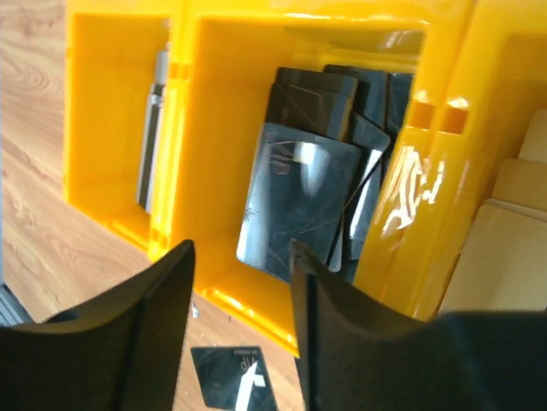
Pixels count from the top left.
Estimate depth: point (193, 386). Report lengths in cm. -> 33 centimetres.
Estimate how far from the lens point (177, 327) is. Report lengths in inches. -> I'd say 5 inches.
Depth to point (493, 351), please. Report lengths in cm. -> The depth is 3 centimetres.
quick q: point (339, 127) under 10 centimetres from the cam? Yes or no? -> no
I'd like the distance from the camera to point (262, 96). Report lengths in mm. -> Close to 209 millimetres.
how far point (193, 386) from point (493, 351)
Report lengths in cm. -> I get 34 centimetres.
